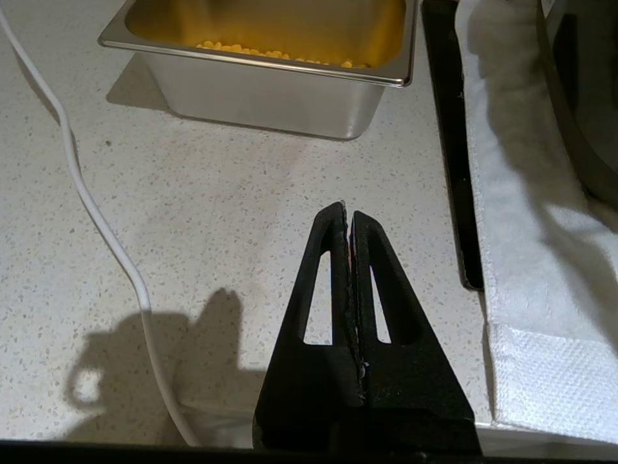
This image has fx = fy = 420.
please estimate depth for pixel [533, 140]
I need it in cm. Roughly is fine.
41
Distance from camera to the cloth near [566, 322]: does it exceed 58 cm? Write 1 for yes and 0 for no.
0
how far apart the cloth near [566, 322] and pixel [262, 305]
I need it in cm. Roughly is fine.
23
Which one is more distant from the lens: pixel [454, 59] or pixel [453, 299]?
pixel [454, 59]
